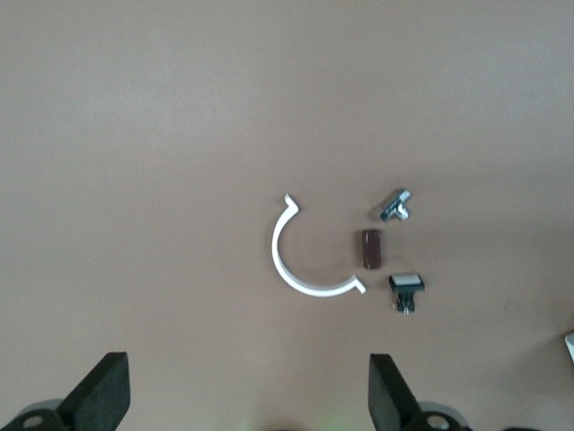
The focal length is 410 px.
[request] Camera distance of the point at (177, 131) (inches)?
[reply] about 25.1 in
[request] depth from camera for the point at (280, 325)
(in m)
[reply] about 0.700 m
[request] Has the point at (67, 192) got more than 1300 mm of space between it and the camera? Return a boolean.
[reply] false
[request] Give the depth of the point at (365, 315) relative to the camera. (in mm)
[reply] about 694 mm
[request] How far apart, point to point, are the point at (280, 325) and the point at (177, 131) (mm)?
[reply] about 365 mm
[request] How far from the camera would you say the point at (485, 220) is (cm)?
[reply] about 65.8 cm
